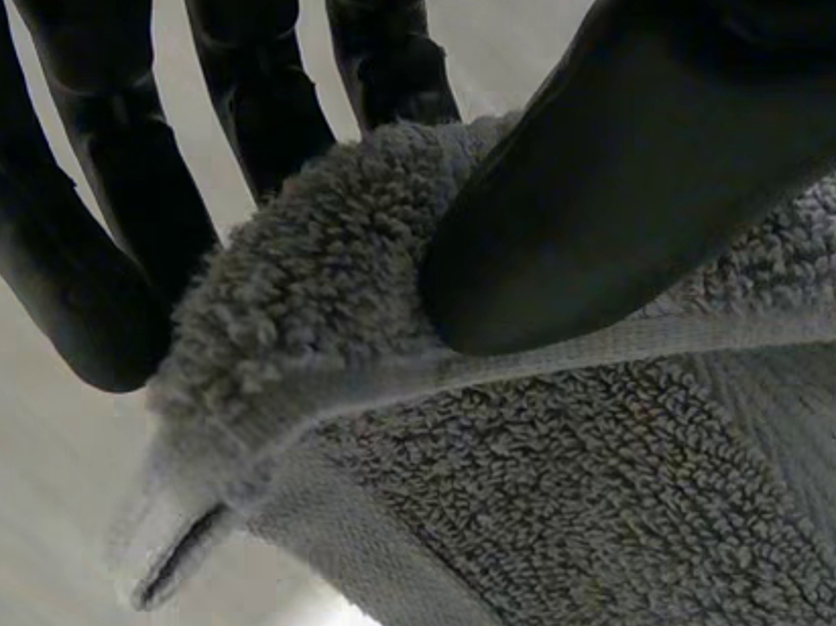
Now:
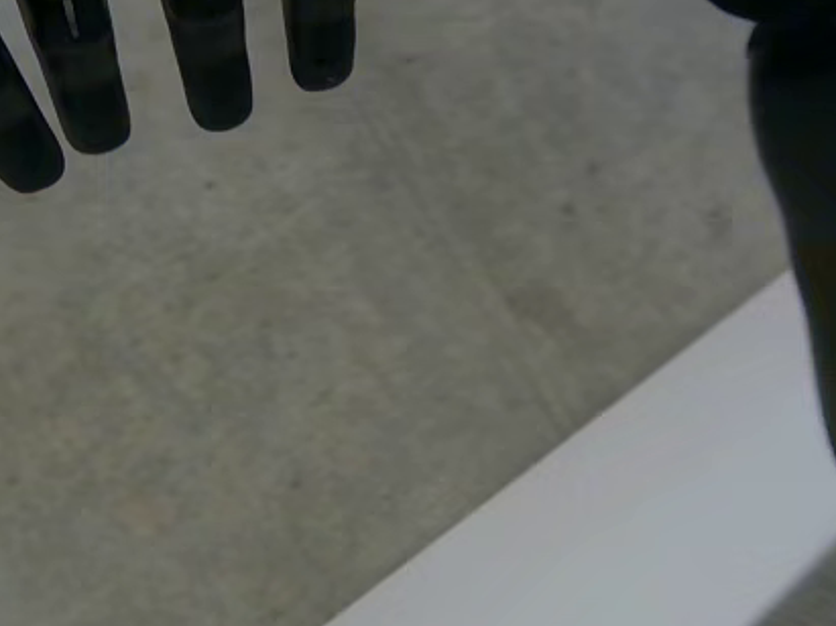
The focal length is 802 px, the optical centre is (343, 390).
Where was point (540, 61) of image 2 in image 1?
out of view
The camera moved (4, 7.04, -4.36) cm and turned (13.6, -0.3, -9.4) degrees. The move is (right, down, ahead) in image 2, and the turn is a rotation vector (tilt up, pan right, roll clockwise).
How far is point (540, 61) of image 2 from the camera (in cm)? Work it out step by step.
In image 1: out of view, so can't triangulate
Depth ≈ 63.9 cm
